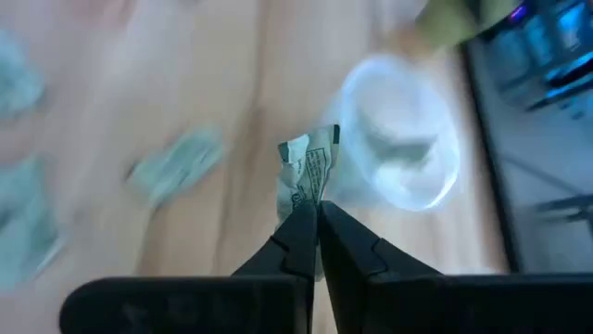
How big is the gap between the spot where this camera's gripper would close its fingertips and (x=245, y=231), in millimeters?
107

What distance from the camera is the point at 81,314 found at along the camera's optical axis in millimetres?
34

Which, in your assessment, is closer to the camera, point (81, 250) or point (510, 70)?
point (81, 250)

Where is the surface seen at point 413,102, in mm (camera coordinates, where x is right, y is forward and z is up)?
(91, 229, 48)

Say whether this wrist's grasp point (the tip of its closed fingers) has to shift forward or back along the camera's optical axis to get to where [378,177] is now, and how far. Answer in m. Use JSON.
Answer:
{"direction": "forward", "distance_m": 0.057}

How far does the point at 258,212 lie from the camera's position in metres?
0.213

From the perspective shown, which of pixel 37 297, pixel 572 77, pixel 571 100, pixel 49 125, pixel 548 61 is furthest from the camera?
pixel 571 100

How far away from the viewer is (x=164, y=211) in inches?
7.11

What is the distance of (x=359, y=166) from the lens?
0.550 feet

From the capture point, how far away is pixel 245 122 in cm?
23.1

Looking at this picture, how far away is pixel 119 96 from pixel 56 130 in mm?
39

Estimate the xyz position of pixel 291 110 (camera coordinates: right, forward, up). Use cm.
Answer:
(-0.3, 25.9, 4.7)

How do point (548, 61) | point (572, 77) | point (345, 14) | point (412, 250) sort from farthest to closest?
point (572, 77)
point (548, 61)
point (345, 14)
point (412, 250)

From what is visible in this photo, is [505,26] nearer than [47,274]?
No

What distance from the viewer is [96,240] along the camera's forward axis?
158mm

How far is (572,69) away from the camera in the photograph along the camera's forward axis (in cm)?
288.9

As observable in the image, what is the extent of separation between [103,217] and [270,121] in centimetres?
13.3

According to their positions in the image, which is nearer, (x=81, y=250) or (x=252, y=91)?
(x=81, y=250)

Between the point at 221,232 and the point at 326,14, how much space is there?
263mm

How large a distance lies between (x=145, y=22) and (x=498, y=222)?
444mm

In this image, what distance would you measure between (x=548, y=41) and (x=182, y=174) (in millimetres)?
3656

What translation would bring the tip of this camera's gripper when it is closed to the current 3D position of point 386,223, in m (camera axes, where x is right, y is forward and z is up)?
(0.075, 0.170, -0.035)

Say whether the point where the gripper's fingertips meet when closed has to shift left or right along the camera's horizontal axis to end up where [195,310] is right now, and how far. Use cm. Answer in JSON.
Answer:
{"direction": "left", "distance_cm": 2.2}

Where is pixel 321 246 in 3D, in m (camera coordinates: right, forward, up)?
(0.009, 0.096, -0.025)

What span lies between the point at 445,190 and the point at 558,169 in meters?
3.642

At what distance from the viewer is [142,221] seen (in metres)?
0.173

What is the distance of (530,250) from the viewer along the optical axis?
216.3 centimetres
